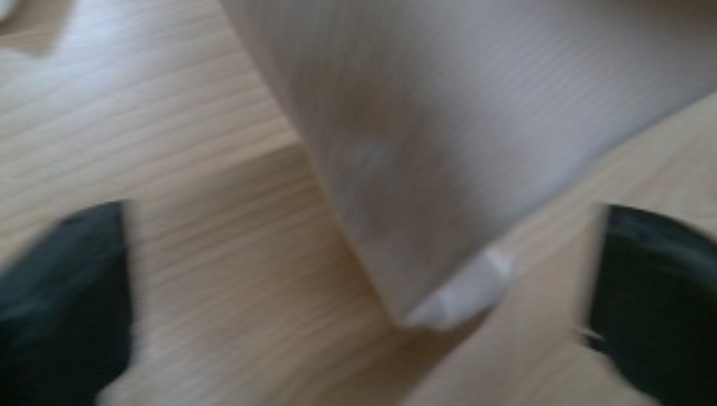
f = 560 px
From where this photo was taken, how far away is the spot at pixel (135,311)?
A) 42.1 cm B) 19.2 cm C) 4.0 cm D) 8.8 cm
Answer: D)
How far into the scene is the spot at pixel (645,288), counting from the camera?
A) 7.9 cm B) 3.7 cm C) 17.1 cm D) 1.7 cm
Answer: A)
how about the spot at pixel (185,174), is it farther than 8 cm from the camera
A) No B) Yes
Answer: B)
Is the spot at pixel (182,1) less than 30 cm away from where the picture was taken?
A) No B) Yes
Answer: B)
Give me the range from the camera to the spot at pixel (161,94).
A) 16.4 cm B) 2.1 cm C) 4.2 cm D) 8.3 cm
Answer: A)
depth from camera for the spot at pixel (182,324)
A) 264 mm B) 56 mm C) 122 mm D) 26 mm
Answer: C)
